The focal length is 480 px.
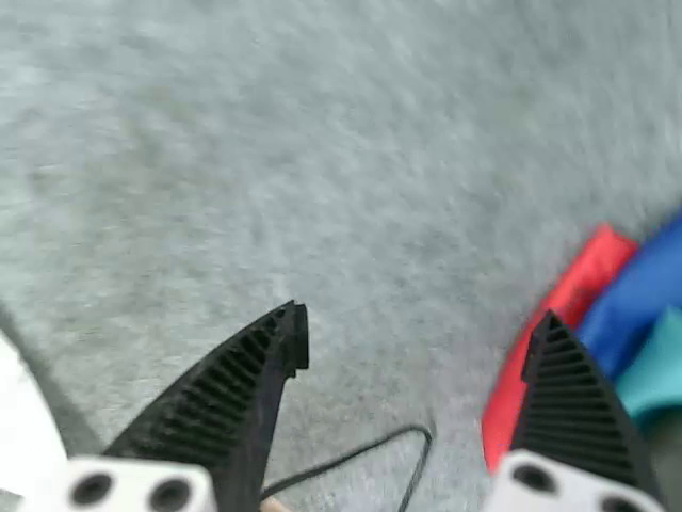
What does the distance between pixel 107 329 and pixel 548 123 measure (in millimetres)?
250

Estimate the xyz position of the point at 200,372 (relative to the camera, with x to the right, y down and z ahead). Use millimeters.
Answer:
(-28, 26, 102)

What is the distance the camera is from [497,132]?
0.773 feet

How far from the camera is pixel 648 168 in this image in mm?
242

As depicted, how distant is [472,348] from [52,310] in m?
0.227

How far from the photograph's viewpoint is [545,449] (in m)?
0.085

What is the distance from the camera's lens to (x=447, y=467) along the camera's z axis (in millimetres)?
285

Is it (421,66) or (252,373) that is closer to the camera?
(252,373)

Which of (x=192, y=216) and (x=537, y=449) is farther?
(x=192, y=216)

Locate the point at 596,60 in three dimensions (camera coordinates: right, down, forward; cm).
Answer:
(12.4, -9.0, 23.1)

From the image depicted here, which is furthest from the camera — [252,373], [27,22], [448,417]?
[448,417]

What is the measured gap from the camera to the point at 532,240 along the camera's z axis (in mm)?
250

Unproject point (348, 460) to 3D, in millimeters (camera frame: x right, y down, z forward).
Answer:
(8, 123, 284)

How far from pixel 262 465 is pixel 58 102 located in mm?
208

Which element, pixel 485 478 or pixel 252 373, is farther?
pixel 485 478

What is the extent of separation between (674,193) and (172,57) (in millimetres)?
254

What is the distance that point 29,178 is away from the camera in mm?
240

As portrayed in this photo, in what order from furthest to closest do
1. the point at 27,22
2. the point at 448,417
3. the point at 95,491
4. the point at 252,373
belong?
the point at 448,417
the point at 27,22
the point at 252,373
the point at 95,491

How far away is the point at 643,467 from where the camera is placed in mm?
78

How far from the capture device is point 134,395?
0.895 ft

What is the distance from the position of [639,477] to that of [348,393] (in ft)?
0.674

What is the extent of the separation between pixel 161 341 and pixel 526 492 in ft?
0.749

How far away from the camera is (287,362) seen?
0.403 feet
